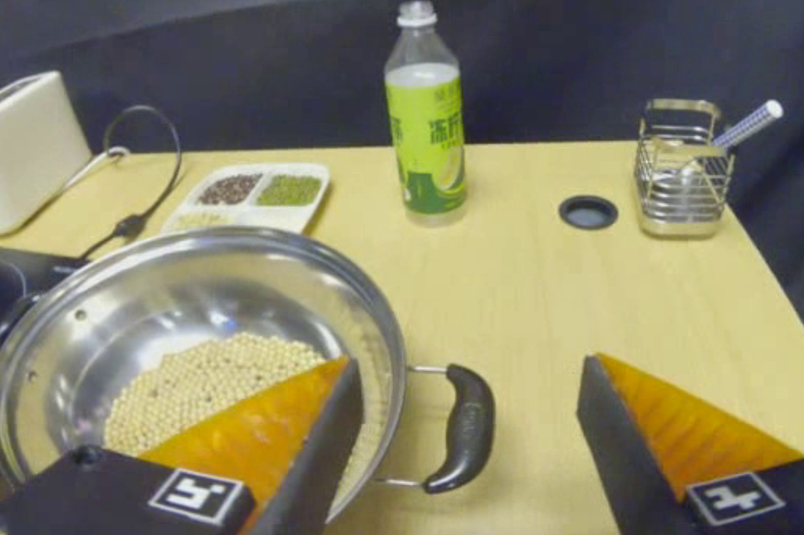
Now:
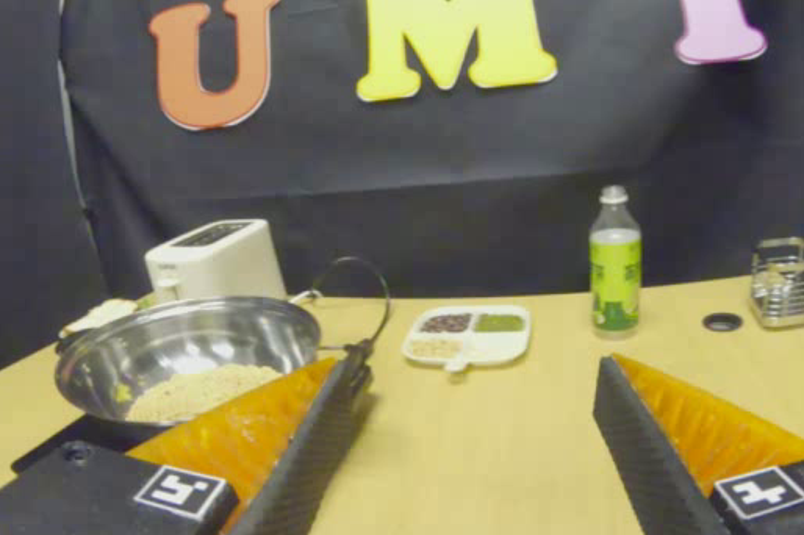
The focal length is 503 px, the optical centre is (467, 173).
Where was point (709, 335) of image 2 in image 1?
[566, 232]
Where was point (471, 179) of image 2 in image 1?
[289, 5]
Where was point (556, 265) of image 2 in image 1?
hidden
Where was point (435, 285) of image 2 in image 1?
[244, 133]
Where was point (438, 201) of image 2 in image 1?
[253, 34]
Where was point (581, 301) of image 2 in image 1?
[393, 161]
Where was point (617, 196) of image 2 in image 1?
[421, 16]
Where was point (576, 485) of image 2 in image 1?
hidden
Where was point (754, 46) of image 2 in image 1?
out of view
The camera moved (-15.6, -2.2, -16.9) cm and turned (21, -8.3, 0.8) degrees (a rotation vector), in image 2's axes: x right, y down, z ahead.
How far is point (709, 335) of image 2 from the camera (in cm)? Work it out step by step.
Match in image 1: (566, 232)
Lens distortion: too large to triangulate
Estimated depth ~ 54.4 cm
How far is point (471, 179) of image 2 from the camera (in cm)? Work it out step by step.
Match in image 1: (289, 5)
Lens distortion: too large to triangulate
Estimated depth ~ 87.9 cm
